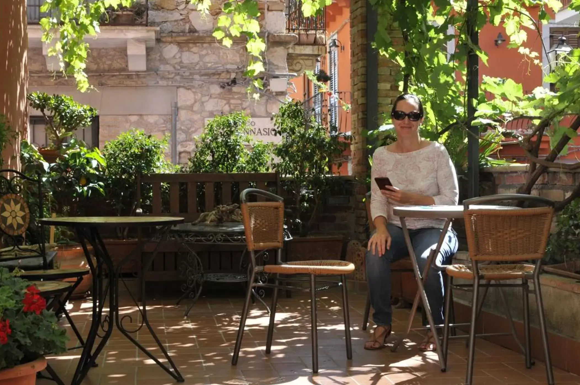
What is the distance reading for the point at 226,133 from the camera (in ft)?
27.8

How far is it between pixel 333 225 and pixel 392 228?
11.0 feet

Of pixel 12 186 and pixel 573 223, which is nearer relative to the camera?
pixel 573 223

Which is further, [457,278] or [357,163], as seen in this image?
[357,163]

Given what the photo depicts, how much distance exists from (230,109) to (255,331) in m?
8.05

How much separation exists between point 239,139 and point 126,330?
3068 mm

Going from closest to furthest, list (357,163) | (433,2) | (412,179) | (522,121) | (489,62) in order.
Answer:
(412,179), (433,2), (357,163), (522,121), (489,62)

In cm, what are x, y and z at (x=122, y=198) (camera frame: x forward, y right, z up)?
(832, -154, -5)

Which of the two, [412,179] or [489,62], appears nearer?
[412,179]

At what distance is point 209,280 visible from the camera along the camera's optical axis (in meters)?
6.87

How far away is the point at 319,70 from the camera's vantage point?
45.9 feet

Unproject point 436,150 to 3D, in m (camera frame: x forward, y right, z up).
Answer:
(5.21, 0.85, 0.24)

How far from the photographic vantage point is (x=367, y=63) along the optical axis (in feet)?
27.2

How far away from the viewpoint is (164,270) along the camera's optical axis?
7462mm

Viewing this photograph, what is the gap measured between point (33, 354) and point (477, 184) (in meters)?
3.48

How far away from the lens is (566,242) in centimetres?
455

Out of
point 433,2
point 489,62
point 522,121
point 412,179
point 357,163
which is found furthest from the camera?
point 489,62

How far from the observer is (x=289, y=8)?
14497mm

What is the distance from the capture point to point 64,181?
25.7 feet

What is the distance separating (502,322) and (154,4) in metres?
9.17

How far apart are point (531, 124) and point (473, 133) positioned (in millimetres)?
1217

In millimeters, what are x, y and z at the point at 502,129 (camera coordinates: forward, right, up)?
(6320, 1496, 446)

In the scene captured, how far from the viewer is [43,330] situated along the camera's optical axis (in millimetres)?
3268
